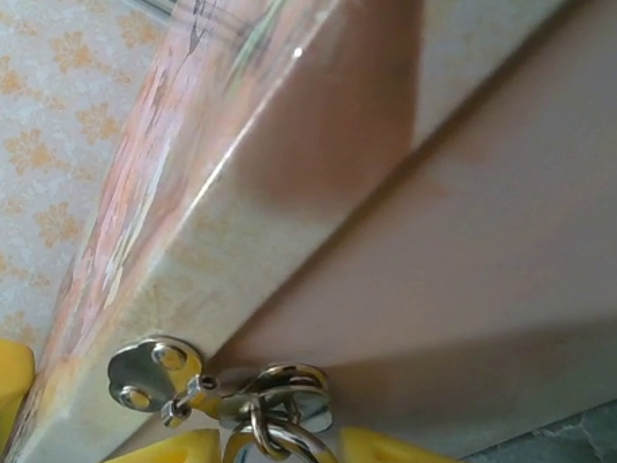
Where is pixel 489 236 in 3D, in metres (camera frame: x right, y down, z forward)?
(0.021, 0.001, 0.063)

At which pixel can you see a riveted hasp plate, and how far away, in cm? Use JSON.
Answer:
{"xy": [145, 373], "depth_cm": 8.0}

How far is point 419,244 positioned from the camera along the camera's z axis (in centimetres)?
6.3

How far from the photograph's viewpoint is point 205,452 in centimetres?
7.8

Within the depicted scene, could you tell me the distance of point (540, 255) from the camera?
65mm

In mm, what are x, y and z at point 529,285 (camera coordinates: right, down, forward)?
(29, 7, 70)

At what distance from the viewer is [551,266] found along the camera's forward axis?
67 millimetres

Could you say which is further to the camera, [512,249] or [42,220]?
[42,220]

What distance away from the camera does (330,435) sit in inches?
4.12

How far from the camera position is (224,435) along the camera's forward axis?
4.01 inches

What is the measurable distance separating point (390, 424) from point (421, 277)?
0.047 meters

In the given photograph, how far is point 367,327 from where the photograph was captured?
77 millimetres

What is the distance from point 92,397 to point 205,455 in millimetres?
27

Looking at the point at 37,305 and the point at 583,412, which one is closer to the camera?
the point at 583,412

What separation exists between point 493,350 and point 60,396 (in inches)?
3.12

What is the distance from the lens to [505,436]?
108mm

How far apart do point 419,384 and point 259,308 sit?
1.39 inches

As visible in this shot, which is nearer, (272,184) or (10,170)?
(272,184)
